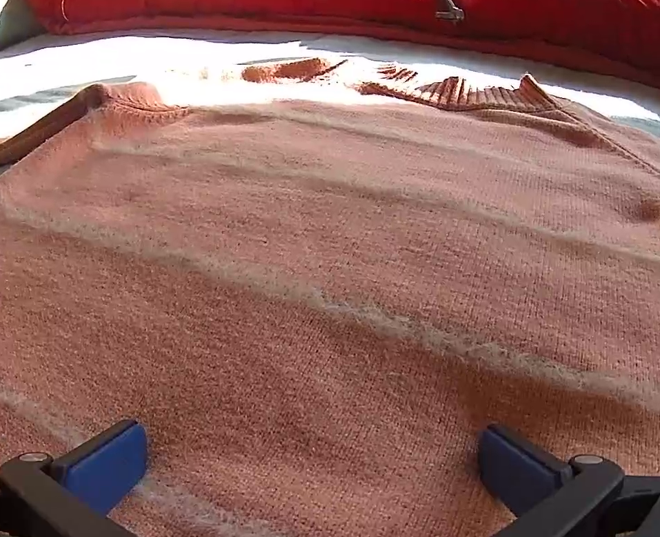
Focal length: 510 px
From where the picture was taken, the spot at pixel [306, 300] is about 18.6 cm away.
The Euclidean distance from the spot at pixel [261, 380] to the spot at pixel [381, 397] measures 3.8 cm.
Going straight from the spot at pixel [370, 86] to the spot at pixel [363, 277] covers 27.3 cm.
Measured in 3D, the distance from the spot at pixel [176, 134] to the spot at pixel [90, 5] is 81.1 cm.
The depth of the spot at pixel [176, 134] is 33.0 cm.
